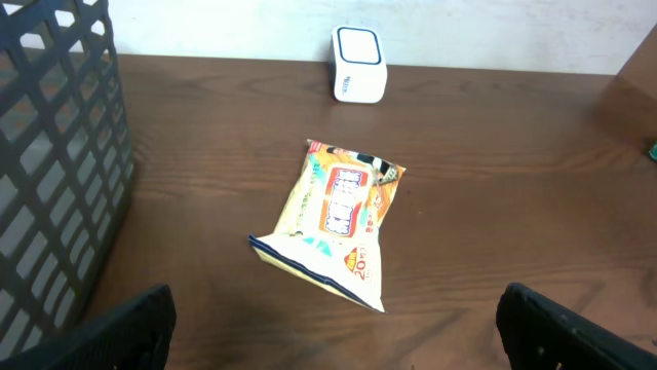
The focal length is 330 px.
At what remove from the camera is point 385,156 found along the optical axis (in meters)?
0.485

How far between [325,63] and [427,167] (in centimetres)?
31.6

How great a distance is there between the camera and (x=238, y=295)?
1.000 ft

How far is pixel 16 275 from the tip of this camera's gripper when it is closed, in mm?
184

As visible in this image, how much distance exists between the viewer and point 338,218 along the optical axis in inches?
14.03

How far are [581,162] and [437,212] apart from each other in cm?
32.2

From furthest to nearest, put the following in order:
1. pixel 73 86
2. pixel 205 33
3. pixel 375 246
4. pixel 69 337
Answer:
pixel 205 33
pixel 375 246
pixel 73 86
pixel 69 337

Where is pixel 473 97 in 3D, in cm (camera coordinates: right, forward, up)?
(28.2, 66.0, 17.6)

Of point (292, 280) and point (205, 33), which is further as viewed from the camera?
point (205, 33)

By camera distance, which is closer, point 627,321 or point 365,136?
point 627,321

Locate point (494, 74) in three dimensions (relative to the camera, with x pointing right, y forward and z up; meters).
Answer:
(0.373, 0.759, 0.255)

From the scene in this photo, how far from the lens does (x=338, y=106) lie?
556 millimetres

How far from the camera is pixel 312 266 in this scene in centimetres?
30.7

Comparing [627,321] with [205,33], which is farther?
[205,33]

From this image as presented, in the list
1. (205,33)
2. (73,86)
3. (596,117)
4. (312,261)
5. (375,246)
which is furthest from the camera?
(596,117)

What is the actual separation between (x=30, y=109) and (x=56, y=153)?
3.4 cm

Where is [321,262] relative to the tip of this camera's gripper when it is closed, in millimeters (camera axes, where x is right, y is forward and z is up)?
(-8, 216, -38)

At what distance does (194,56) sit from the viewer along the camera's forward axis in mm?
604

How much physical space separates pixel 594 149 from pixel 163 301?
2.387 feet

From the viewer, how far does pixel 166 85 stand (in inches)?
20.29

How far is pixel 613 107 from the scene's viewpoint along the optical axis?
0.734 metres

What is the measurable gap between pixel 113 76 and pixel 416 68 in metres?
0.586

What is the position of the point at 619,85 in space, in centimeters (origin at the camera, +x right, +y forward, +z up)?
(72.3, 82.9, 25.1)

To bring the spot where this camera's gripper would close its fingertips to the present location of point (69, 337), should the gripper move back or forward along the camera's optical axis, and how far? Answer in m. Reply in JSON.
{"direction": "back", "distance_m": 0.032}

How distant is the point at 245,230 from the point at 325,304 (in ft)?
0.378

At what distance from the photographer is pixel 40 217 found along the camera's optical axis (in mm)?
192

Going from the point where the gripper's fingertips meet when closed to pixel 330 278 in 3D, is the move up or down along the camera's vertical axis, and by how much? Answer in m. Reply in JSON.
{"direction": "down", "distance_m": 0.051}
